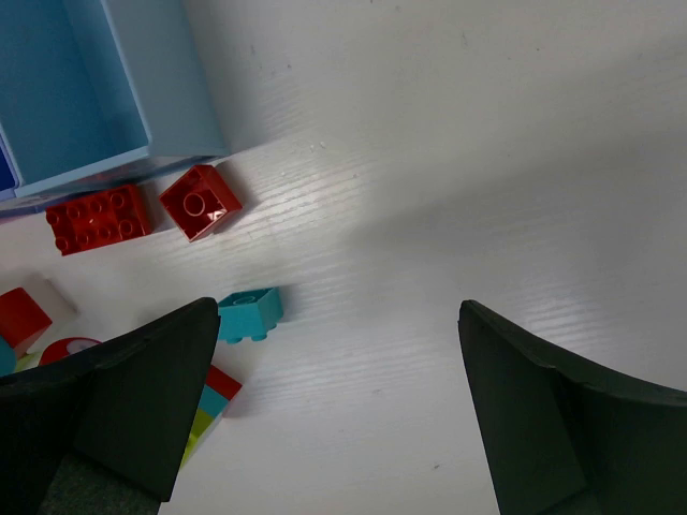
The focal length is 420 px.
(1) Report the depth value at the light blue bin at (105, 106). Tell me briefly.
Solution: About 25.0 cm.
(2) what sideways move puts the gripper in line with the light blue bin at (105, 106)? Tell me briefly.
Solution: Approximately 14.4 cm to the left.
